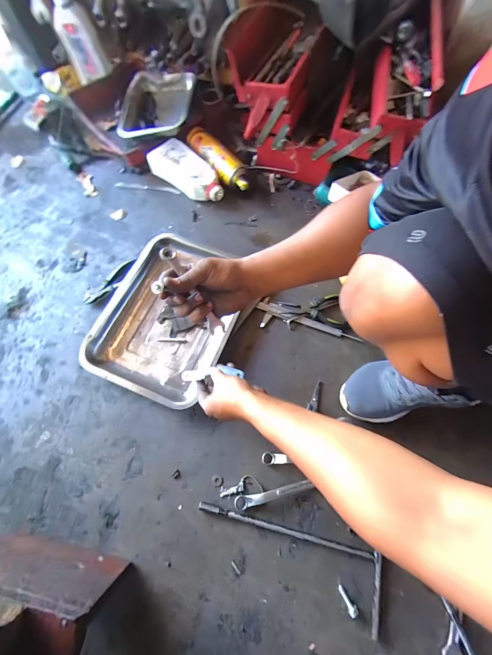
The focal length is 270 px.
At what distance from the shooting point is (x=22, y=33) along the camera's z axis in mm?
813

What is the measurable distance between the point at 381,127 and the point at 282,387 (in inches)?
22.67

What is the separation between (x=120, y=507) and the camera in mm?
464

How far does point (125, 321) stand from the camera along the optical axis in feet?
1.91

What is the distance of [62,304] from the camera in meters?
0.60

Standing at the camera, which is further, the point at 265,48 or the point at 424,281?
the point at 265,48

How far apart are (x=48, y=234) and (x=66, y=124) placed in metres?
0.32

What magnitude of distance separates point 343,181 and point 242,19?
0.41 meters

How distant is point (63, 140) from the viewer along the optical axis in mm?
737

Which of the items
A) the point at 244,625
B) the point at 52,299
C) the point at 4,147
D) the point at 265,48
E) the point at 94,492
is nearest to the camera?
the point at 244,625

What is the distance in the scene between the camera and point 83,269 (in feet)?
2.08

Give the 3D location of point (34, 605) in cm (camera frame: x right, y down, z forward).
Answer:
(-25.6, 33.7, 32.1)

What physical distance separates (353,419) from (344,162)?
0.60m

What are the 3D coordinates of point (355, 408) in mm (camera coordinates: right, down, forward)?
(200, 149, 485)

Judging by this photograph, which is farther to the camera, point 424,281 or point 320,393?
point 320,393

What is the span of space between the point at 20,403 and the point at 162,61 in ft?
3.42

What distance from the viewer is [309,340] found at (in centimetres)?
57.9

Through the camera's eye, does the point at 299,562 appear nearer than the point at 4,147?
Yes

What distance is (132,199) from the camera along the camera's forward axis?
2.338 ft

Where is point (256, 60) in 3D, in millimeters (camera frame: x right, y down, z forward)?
(30, -741, 736)

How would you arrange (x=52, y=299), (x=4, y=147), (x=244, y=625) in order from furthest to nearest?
(x=4, y=147), (x=52, y=299), (x=244, y=625)

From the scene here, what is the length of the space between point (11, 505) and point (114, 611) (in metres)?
0.25

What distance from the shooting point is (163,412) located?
0.52m
